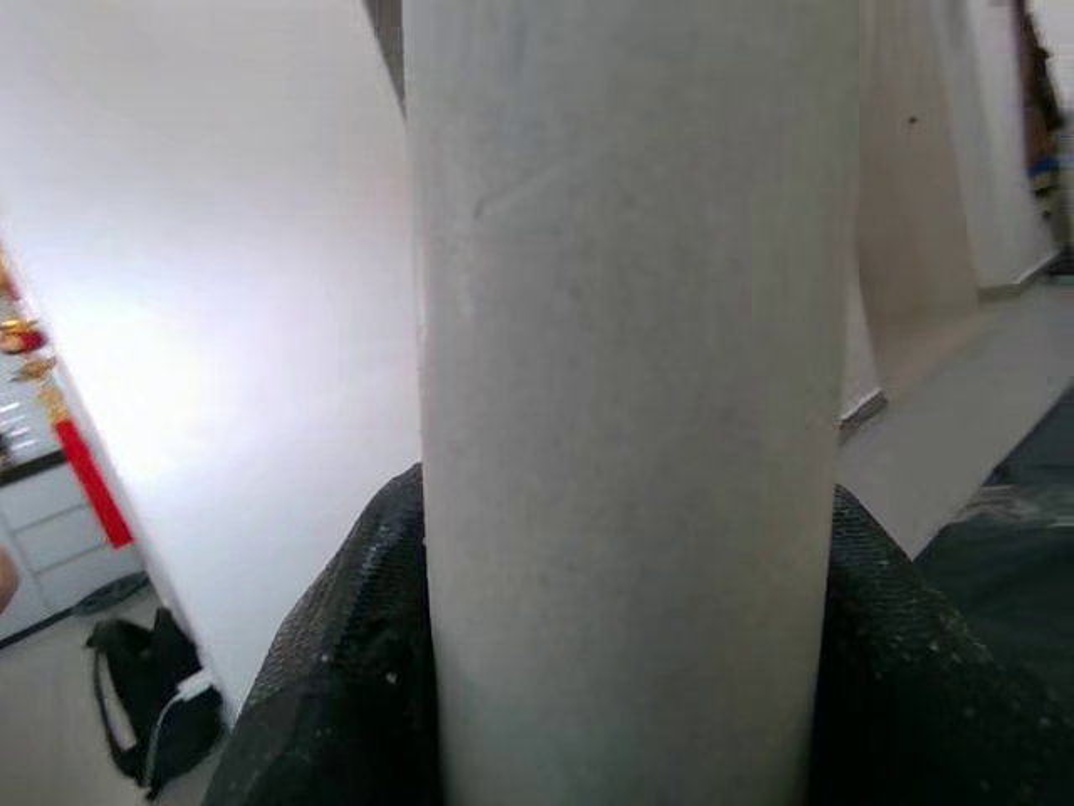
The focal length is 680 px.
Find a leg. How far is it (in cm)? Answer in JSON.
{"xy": [620, 387], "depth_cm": 5.1}
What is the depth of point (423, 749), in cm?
6.0
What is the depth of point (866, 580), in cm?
6.4
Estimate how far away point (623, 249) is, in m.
0.051
